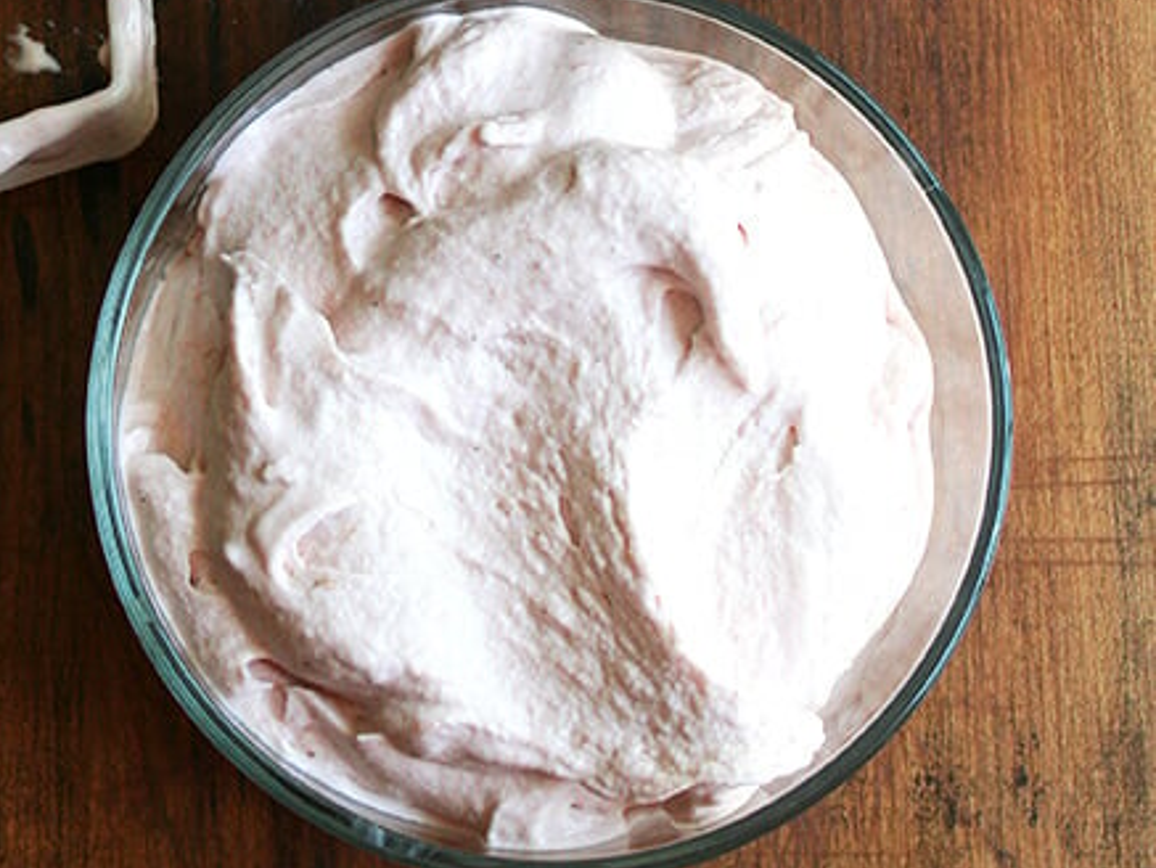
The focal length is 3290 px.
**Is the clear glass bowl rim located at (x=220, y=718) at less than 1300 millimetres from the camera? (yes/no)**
Yes.

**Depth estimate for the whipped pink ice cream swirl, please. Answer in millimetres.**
Roughly 545 millimetres from the viewpoint.

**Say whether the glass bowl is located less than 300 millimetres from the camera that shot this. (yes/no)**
No.

